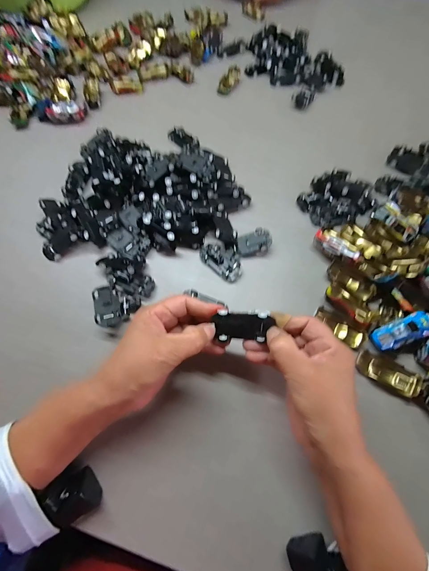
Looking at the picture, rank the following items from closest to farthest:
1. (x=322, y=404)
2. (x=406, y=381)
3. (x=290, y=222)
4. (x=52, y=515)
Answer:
1. (x=322, y=404)
2. (x=52, y=515)
3. (x=406, y=381)
4. (x=290, y=222)

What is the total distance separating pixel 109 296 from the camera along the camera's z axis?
0.34 metres

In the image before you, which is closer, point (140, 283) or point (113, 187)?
point (140, 283)

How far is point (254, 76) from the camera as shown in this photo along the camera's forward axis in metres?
0.52

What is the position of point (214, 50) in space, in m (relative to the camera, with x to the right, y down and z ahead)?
(0.000, -0.510, 0.554)

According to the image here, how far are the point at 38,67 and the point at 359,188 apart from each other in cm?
68.8

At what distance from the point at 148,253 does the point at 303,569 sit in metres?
0.36

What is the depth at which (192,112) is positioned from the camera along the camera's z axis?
0.49 metres

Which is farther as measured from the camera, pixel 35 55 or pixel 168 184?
pixel 35 55

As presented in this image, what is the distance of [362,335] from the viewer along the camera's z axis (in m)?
0.31

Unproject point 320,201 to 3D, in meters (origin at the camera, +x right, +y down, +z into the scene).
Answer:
(0.164, -0.131, 0.396)

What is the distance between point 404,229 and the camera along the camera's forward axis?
1.155 ft

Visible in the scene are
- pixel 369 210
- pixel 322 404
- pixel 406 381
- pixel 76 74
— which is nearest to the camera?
pixel 322 404

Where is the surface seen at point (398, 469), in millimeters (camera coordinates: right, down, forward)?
(210, 210, 292)

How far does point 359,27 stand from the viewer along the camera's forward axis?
0.63 m

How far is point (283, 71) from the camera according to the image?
51.4cm

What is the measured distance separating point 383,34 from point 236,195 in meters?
0.64

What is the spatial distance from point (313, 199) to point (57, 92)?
51.9 cm

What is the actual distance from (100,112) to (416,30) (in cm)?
75.7

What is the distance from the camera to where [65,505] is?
0.753 feet

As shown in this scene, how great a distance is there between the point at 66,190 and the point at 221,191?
24.7 cm

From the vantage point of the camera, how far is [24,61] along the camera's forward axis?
506 millimetres
